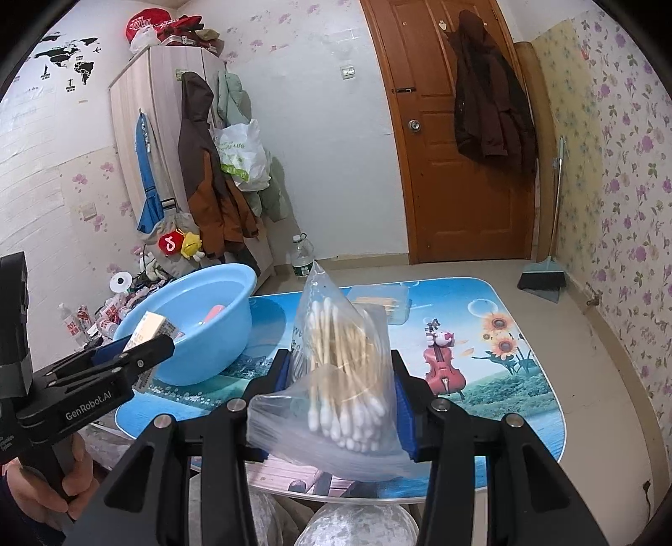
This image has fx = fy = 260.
What is the distance between the point at x=509, y=236 and the point at x=461, y=342, measured point to point? Give it in cm. Round it. Digits only. 154
i need the depth for the point at x=461, y=342
Give it in cm. Round it. Digits only. 30
Which has the lower depth value, the point at x=123, y=281 or the point at x=357, y=434? point at x=357, y=434
Need the closer of the point at x=150, y=200 and the point at x=339, y=224 to the camera. point at x=150, y=200
